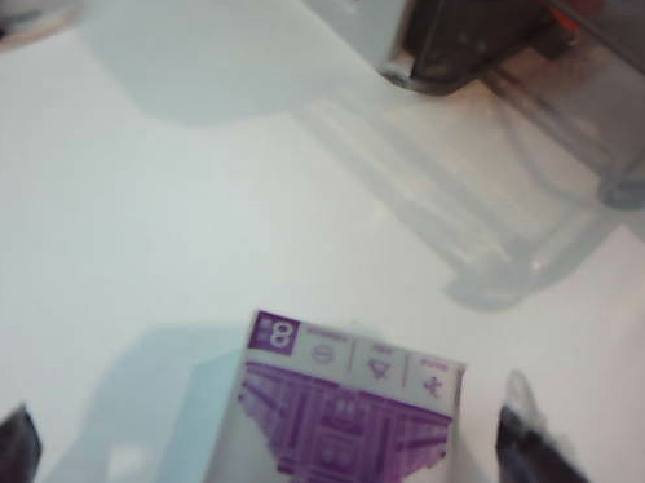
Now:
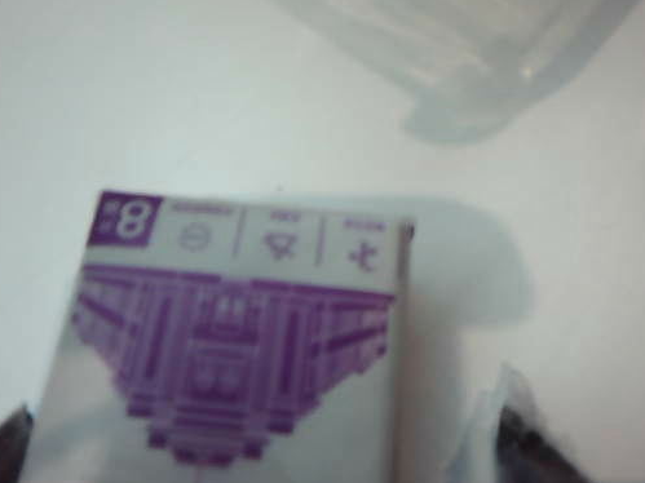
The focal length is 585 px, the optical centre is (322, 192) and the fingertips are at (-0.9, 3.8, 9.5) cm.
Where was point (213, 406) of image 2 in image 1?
[333, 474]
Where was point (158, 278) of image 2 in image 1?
[298, 378]
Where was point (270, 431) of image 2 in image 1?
out of view
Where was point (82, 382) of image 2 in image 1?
[245, 444]
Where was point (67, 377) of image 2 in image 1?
[234, 439]
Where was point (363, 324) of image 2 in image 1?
[432, 434]
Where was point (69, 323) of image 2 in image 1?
[235, 400]
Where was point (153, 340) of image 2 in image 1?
[294, 421]
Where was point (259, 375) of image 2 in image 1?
[363, 457]
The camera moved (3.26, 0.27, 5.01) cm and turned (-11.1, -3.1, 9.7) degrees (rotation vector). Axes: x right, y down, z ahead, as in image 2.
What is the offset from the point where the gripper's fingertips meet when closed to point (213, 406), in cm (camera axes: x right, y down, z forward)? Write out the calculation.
In image 1: (333, 474)
Lens distortion: small
Without the rotation = (333, 474) rotated by (11.1, 3.1, -9.7) degrees = (398, 338)
Parallax in x = 398 - 213 = 185 px
Pixels from centre = 398 - 322 = 76 px
Depth = (focal length * move right - pixels from centre * move ahead) / parallax = (585 * 3.26 - 76 * 5.01) / 185 = (1907.1 - 380.76) / 185 = 1526.34 / 185 = 8.3 cm
Right of the camera = (x - centre x) * depth / focal length = (213 - 322) * 8.3 / 585 = -1.5 cm
Down from the camera = (y - centre y) * depth / focal length = (406 - 192) * 8.3 / 585 = 3.0 cm
Offset = (right, down, depth) - fingertips = (-1.5, 3.0, 8.3) - (-0.9, 3.8, 9.5) = (-0.6, -0.8, -1.2) cm
Would the fingertips close on that exact spot? maybe
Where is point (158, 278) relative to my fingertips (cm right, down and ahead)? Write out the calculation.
In image 1: (298, 378)
Lens distortion: small
Without the rotation = (298, 378) rotated by (11.1, 3.1, -9.7) degrees = (351, 258)
Parallax in x = 351 - 158 = 193 px
Pixels from centre = 351 - 322 = 29 px
Depth = (focal length * move right - pixels from centre * move ahead) / parallax = (585 * 3.26 - 29 * 5.01) / 193 = (1907.1 - 145.29) / 193 = 1761.81 / 193 = 9.1 cm
Right of the camera = (x - centre x) * depth / focal length = (158 - 322) * 9.1 / 585 = -2.6 cm
Down from the camera = (y - centre y) * depth / focal length = (278 - 192) * 9.1 / 585 = 1.3 cm
Offset = (right, down, depth) - fingertips = (-2.6, 1.3, 9.1) - (-0.9, 3.8, 9.5) = (-1.7, -2.5, -0.4) cm
Would the fingertips close on that exact spot? no
